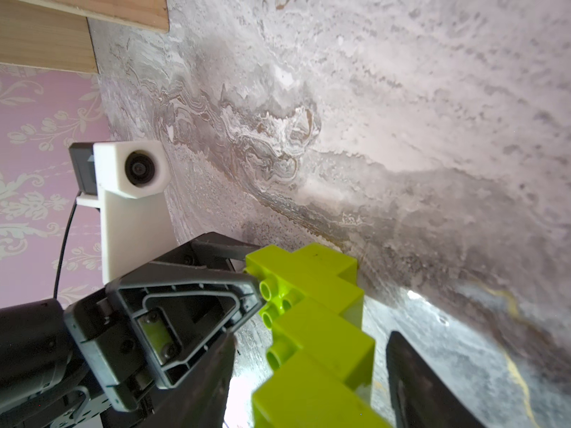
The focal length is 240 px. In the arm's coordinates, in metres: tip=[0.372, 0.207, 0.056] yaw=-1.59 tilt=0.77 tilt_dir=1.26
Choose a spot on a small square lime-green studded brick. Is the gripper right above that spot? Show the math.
Small square lime-green studded brick: pixel (303, 398)
Going straight down, the gripper lands at: (308, 346)
Gap right in the picture ≈ 0.020 m (as if seen from straight overhead; perspective puts the point's pixel left of the landing spot)
Gap up in the picture ≈ 0.012 m (as if seen from straight overhead; perspective puts the point's pixel below the landing spot)
Picture right, in the arm's axes = (cos(yaw), sin(yaw)) = (cos(-1.59), sin(-1.59)) = (-0.019, -1.000)
Picture up, in the arm's axes = (-sin(yaw), cos(yaw)) = (1.000, -0.019)
Move = gap right × picture right + gap up × picture up = 0.020 × (-0.019, -1.000) + 0.012 × (1.000, -0.019) = (0.012, -0.020) m
Target = tip + move = (0.372, 0.207) + (0.012, -0.020) = (0.384, 0.187) m
Length of the move = √(0.012² + (-0.020)²) = 0.023 m
Lined up (within 0.02 m)? 0.023 ≥ 0.02, so no
